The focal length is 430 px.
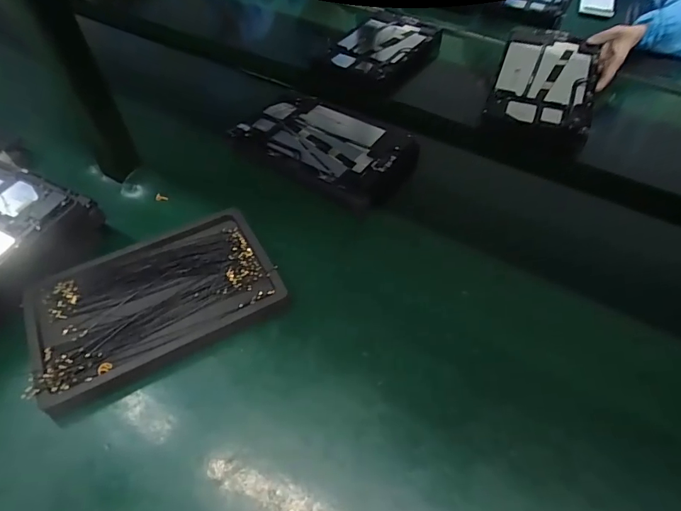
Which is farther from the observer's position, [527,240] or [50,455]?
[527,240]

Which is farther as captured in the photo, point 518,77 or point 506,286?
point 518,77

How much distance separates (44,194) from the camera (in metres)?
0.469

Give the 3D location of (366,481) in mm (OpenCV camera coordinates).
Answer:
(22, 191, 367)

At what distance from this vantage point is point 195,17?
1656 mm

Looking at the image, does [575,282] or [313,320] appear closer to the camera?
[313,320]

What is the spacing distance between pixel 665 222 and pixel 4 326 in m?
0.838

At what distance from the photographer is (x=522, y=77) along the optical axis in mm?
708

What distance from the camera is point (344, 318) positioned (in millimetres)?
468

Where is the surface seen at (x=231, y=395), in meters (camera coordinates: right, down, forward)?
(-0.103, 0.132, 0.409)

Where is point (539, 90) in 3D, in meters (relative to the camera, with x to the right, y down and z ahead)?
(0.317, -0.263, 0.691)

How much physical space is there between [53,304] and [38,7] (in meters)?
0.299

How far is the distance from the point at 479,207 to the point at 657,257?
0.256m

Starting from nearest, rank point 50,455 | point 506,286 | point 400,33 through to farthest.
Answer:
point 50,455 < point 506,286 < point 400,33

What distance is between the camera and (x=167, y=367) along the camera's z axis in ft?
1.392

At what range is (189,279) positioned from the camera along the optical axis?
48.1 cm

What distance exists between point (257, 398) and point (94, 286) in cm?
22.5

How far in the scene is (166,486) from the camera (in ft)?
1.188

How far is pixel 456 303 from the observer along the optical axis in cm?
47.8

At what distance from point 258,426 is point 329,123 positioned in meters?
0.454

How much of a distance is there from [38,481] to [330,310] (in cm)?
29.9

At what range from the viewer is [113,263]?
49.3 cm

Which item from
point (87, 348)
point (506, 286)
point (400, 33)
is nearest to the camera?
point (87, 348)
